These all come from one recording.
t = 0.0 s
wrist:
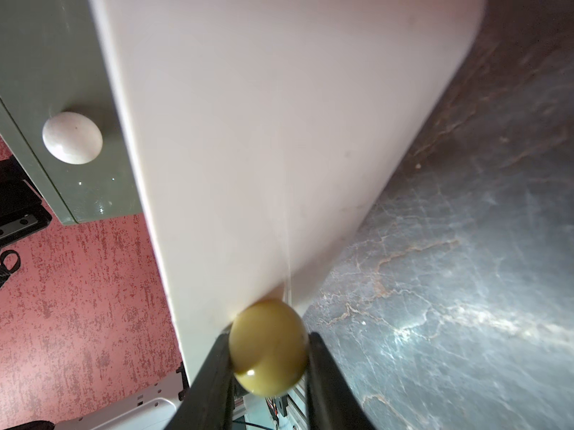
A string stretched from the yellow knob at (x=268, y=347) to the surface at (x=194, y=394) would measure 0.025 meters.
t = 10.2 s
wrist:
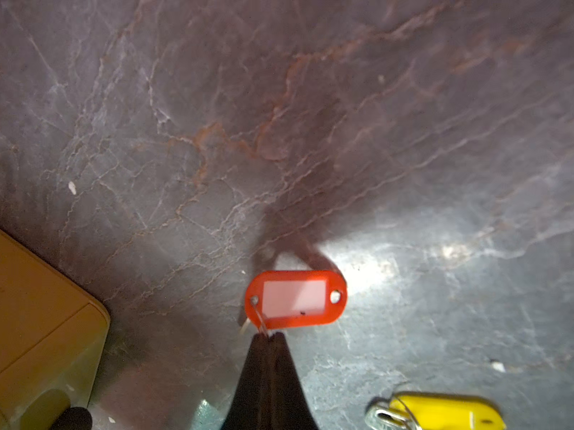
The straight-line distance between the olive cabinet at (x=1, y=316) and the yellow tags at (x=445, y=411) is 0.252 meters.
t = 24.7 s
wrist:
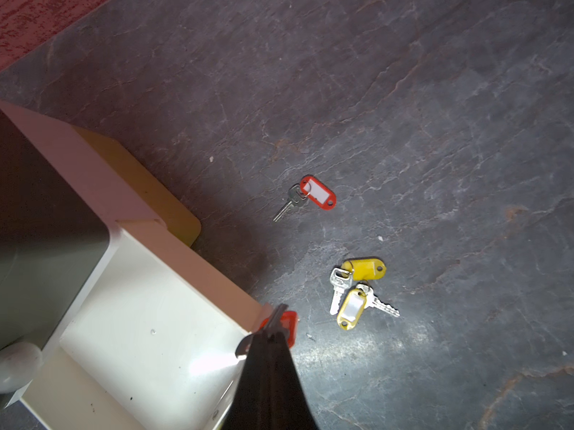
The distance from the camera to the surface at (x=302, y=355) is 0.304 meters.
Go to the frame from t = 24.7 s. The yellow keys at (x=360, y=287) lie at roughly 0.292 meters from the camera.
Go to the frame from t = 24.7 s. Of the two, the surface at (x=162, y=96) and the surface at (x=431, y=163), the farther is the surface at (x=162, y=96).
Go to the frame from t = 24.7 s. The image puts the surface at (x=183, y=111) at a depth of 0.327 meters.
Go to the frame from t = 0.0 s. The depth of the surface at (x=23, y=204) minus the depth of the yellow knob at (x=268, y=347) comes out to 0.139 meters.
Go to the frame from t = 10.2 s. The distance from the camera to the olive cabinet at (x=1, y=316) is 0.131 meters.
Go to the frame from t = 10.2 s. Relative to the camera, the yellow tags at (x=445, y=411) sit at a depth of 0.131 meters.
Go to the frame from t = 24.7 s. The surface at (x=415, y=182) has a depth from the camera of 0.284 meters.
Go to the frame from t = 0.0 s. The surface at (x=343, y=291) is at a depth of 0.223 meters.
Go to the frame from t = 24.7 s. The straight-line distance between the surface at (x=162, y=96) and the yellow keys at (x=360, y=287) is 0.359 meters.
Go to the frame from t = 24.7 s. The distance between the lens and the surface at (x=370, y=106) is 0.291 meters.
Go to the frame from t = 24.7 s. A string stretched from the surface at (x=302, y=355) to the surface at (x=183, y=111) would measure 0.341 meters.
